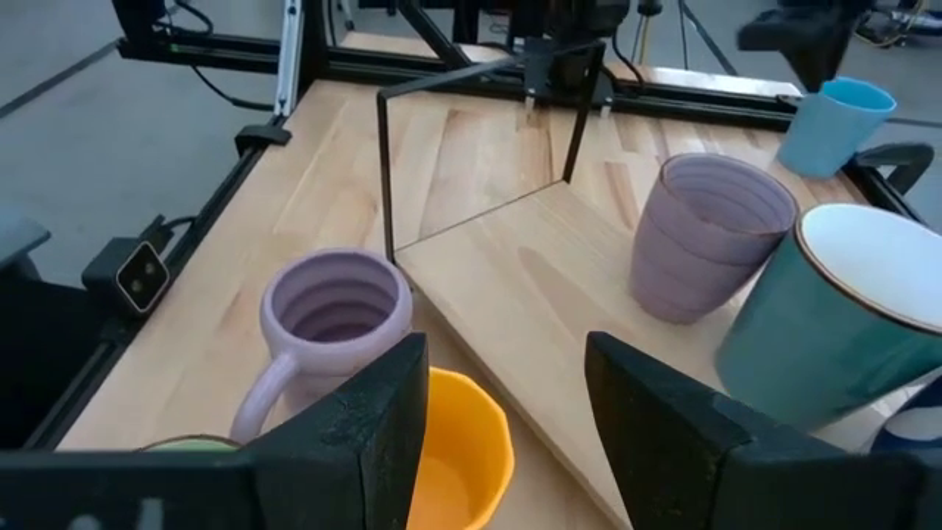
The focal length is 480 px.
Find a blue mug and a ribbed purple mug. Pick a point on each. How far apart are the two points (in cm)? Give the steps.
Blue mug: at (842, 112), depth ~ 56.1 cm
Ribbed purple mug: at (692, 265), depth ~ 30.6 cm
Gap in the image plane ~ 35.2 cm
Depth gap = 56.1 - 30.6 = 25.5 cm
Distance = sqrt(gap in the image plane**2 + depth gap**2) = sqrt(35.2**2 + 25.5**2) = 43.5 cm
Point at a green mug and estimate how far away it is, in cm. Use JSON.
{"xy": [832, 339], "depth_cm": 24.7}
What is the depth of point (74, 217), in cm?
165.0
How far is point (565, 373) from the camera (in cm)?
32.4
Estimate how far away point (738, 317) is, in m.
0.313
